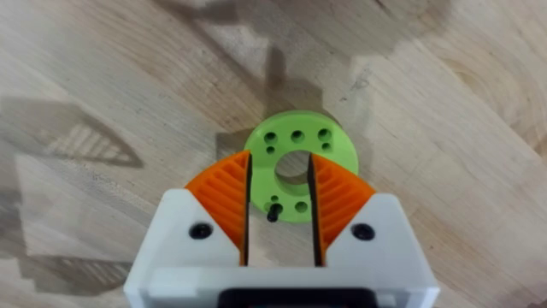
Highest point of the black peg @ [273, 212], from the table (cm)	2.8
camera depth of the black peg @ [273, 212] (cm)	24.1
